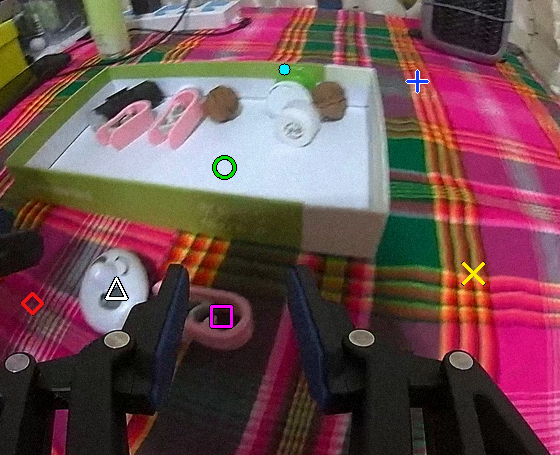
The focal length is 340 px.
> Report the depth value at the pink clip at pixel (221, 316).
Roughly 14.1 cm.
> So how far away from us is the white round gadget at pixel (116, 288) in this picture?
Roughly 13.7 cm.
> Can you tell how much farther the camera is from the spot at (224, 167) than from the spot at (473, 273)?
Approximately 5.7 cm.
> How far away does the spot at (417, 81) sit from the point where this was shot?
It's roughly 29.1 cm from the lens.
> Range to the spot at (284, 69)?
About 23.9 cm.
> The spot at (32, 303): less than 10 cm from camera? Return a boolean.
false
